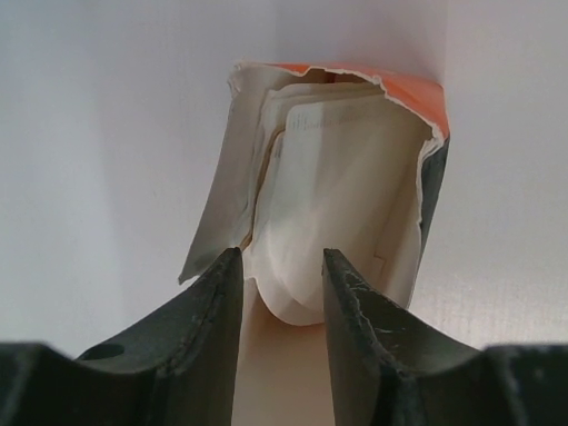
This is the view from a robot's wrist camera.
(1) Looking at this photo, what's the depth of the point at (50, 6)?
Solution: Depth: 280mm.
(2) Let me know the depth of the point at (11, 258).
Solution: That's 354mm.
(3) Work out which of the point at (76, 140) and the point at (566, 209) is closer to the camera.
Solution: The point at (566, 209) sits closer.
(4) Tell me the distance from the viewpoint to the point at (130, 259).
Solution: I'd say 318mm.
(5) What's the camera's distance to the point at (489, 199)?
Solution: Its depth is about 233mm.
